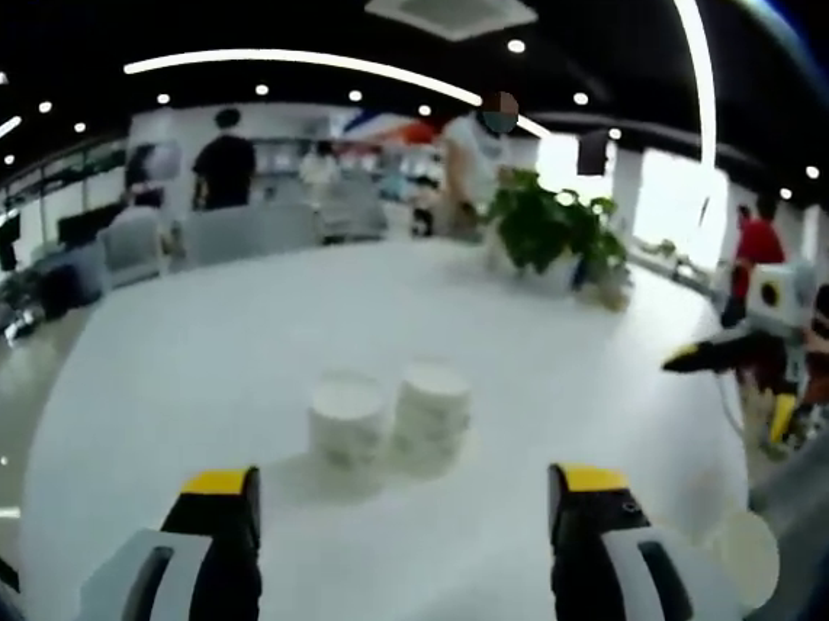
Determine the physical width of the white paper cup near (346, 409).
5.0 cm
